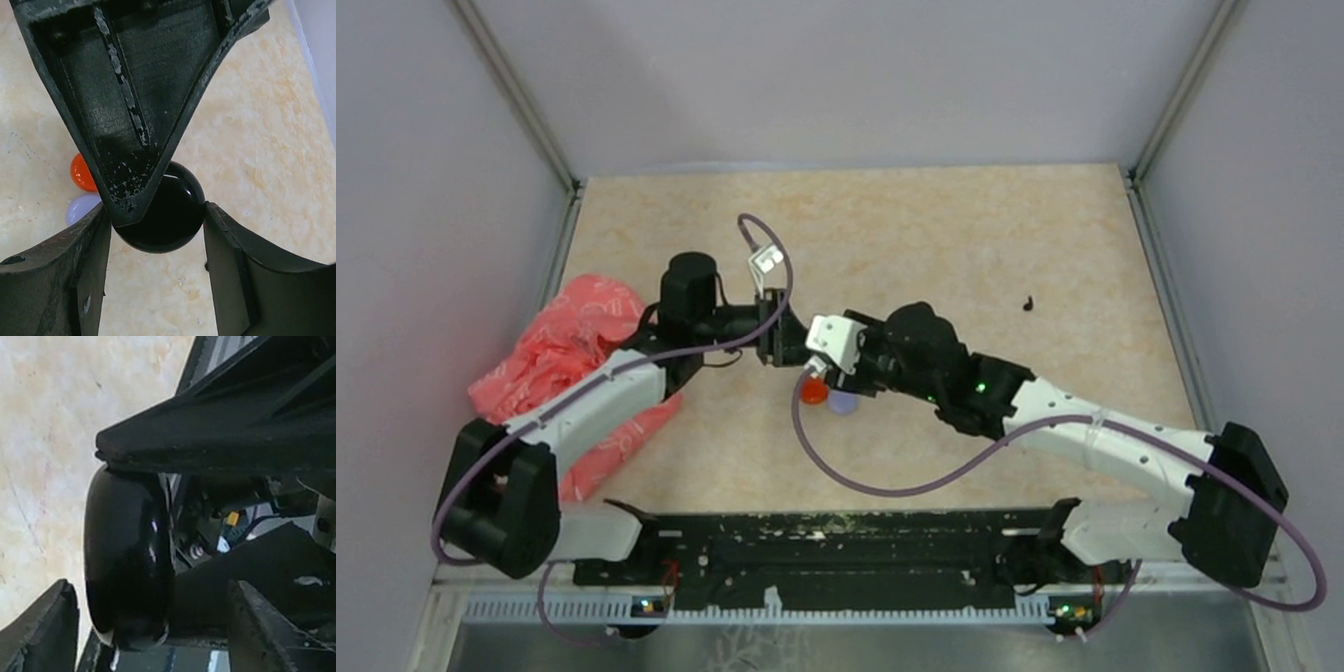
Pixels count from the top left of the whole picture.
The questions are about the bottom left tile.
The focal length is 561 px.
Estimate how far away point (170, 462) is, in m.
0.127
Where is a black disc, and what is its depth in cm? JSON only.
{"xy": [126, 558], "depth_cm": 12.1}
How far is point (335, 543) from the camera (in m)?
0.195
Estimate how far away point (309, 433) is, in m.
0.121
